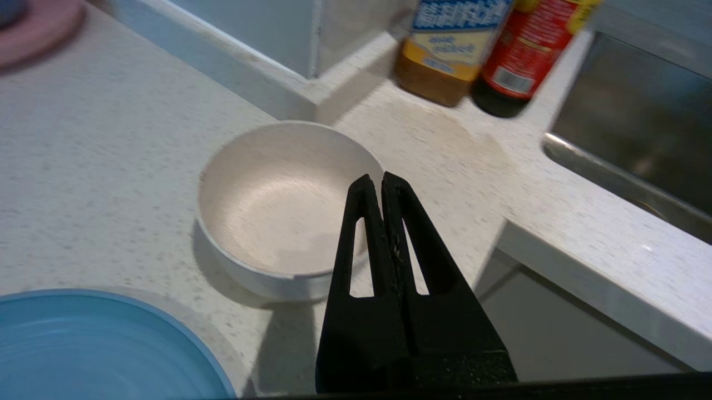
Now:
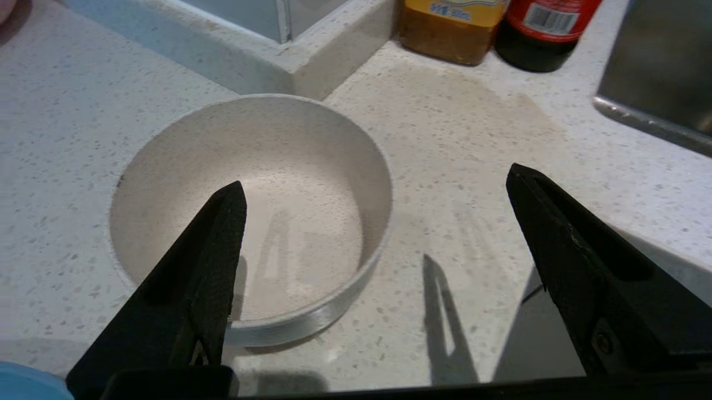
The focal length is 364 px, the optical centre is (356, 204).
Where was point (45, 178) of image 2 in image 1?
[113, 166]
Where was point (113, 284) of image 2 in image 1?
[173, 252]
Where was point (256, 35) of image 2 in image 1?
[288, 70]
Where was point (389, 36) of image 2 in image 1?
[388, 76]
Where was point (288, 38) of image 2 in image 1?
[314, 75]
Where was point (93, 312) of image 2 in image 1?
[160, 271]
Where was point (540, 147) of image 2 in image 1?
[497, 177]
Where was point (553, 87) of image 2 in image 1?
[512, 131]
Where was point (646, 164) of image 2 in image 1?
[573, 197]
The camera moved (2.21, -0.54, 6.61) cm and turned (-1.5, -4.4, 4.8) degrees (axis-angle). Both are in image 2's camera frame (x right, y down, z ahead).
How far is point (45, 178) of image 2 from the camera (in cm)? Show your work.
Match in image 1: (113, 166)
Lens distortion: small
Corrected for the turn = (113, 166) rotated by (1.5, 4.4, -4.8) degrees = (148, 177)
Shift in x = 148 - 45 = 103 px
Pixels from centre = 148 - 356 = -208 px
Depth = (focal length × move right - pixels from centre × move ahead) / shift = (364 × 2.21 - (-208) × 6.61) / 103 = (804.44 - (-1374.88)) / 103 = 2179.32 / 103 = 21.2 cm
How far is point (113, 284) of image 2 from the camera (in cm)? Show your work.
Match in image 1: (173, 252)
Lens distortion: small
Corrected for the turn = (173, 252) rotated by (1.5, 4.4, -4.8) degrees = (211, 254)
Shift in x = 211 - 113 = 98 px
Pixels from centre = 211 - 356 = -145 px
Depth = (focal length × move right - pixels from centre × move ahead) / shift = (364 × 2.21 - (-145) × 6.61) / 98 = (804.44 - (-958.45)) / 98 = 1762.89 / 98 = 18.0 cm
